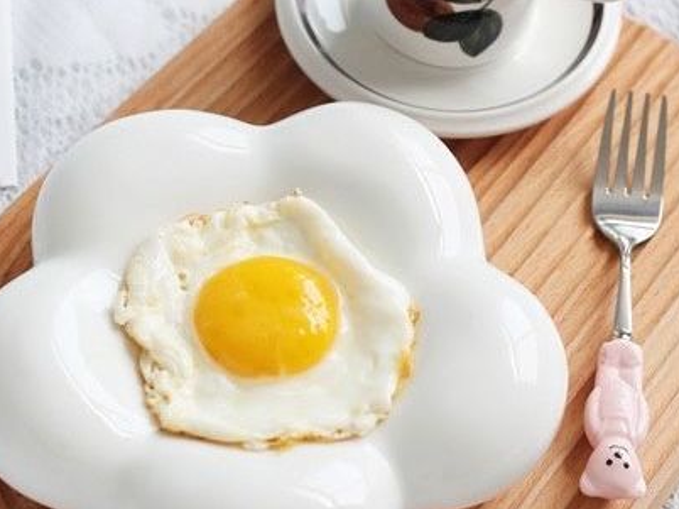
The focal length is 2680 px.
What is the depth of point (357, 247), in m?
0.81
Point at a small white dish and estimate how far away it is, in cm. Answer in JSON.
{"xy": [242, 494], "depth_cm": 76.0}
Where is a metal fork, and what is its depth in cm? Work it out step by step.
Position in the image: (622, 354)
Edges: (612, 496), (632, 93)
Size in pixels = √((632 − 612)² + (496 − 93)²) = 403 px
Real size ≈ 12.5 cm
Distance = focal length × real size ÷ size in pixels = 2680 × 12.5 ÷ 403 = 83.1 cm
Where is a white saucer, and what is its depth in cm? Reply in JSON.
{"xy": [419, 87], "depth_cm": 88.7}
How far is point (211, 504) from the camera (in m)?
0.76
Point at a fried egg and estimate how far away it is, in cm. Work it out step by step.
Position in the image: (266, 325)
Edges: (120, 291), (411, 359)
Size in pixels = √((411 − 120)² + (359 − 291)²) = 299 px
Real size ≈ 8.9 cm
Distance = focal length × real size ÷ size in pixels = 2680 × 8.9 ÷ 299 = 79.8 cm
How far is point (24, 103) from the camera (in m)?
0.92
